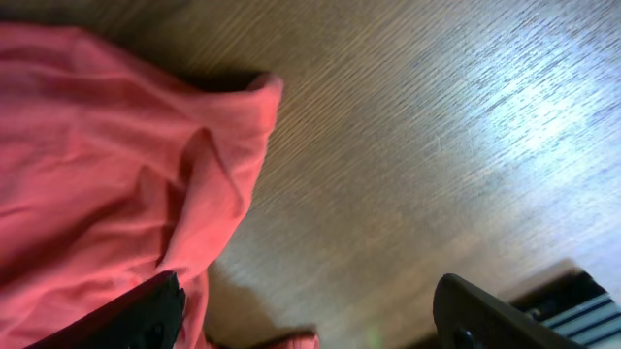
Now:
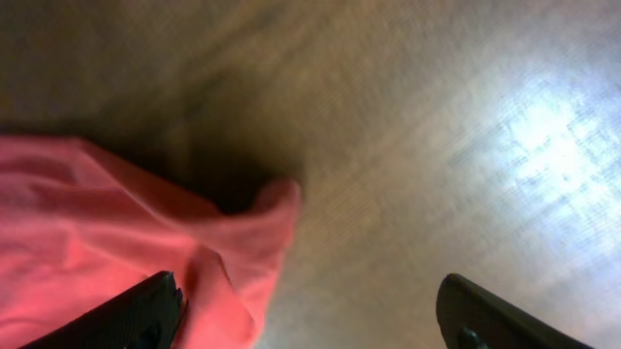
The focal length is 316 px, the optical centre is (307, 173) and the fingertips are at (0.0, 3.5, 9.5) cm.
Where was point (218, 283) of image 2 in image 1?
[210, 166]
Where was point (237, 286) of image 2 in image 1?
[227, 165]
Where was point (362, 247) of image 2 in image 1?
[335, 140]
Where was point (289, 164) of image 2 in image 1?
[273, 60]
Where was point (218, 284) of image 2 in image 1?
[210, 166]
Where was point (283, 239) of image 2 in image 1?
[268, 122]
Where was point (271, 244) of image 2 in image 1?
[258, 125]
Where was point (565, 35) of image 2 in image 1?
out of view
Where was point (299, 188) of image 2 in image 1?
[281, 81]
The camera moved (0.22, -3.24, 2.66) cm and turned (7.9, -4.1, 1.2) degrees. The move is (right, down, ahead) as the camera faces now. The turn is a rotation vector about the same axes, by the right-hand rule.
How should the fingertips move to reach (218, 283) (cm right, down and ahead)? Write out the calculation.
Same point in image 1: (210, 166)
Lens distortion: small
Corrected for the turn = (210, 166) rotated by (-7.9, 4.1, -1.2) degrees = (234, 211)
Shift in y = 211 - 283 = -72 px
Pixels from centre = 211 - 173 = 38 px
Depth = (focal length * move down - pixels from centre * move ahead) / shift = (316 * (-3.24) - 38 * 2.66) / (-72) = (-1023.84 - 101.08) / (-72) = -1124.92 / (-72) = 15.6 cm
Right of the camera = (x - centre x) * depth / focal length = (218 - 307) * 15.6 / 316 = -4.4 cm
Down from the camera = (y - centre y) * depth / focal length = (283 - 173) * 15.6 / 316 = 5.4 cm
Offset = (right, down, depth) - fingertips = (-4.4, 5.4, 15.6) - (0.0, 3.5, 9.5) = (-4.4, 1.9, 6.1) cm
Between the fingers? no
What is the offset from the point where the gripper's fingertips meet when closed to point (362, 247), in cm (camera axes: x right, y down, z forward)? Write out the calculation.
Same point in image 1: (335, 140)
Lens distortion: small
Corrected for the turn = (335, 140) rotated by (-7.9, 4.1, -1.2) degrees = (358, 183)
Shift in y = 183 - 247 = -64 px
Pixels from centre = 183 - 173 = 10 px
Depth = (focal length * move down - pixels from centre * move ahead) / shift = (316 * (-3.24) - 10 * 2.66) / (-64) = (-1023.84 - 26.6) / (-64) = -1050.44 / (-64) = 16.4 cm
Right of the camera = (x - centre x) * depth / focal length = (362 - 307) * 16.4 / 316 = 2.9 cm
Down from the camera = (y - centre y) * depth / focal length = (247 - 173) * 16.4 / 316 = 3.8 cm
Offset = (right, down, depth) - fingertips = (2.9, 3.8, 16.4) - (0.0, 3.5, 9.5) = (2.9, 0.3, 6.9) cm
Between the fingers? no
